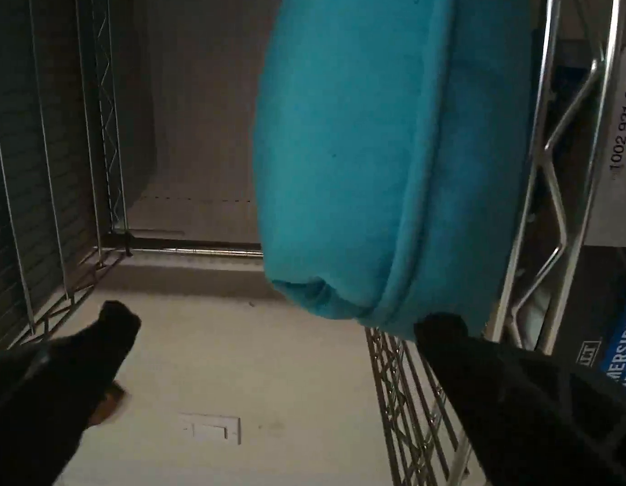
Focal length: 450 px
The cushion at (365, 83) sits 11.4 cm from the camera.
The point at (160, 416) sits 84.2 cm from the camera.
The point at (168, 353) sits 78.7 cm from the camera.
The point at (489, 150) sits 12.0 cm from the camera.
The point at (241, 463) sits 89.6 cm from the camera.
The point at (277, 122) sits 13.6 cm from the camera.
The vector from the point at (241, 463) to the cushion at (365, 83) has a length of 94.0 cm.
